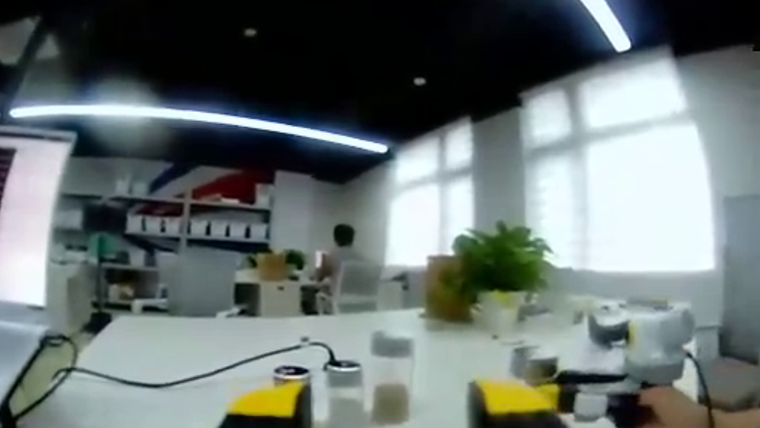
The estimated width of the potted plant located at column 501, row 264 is 12.7 inches.
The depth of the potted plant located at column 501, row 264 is 39.6 inches.
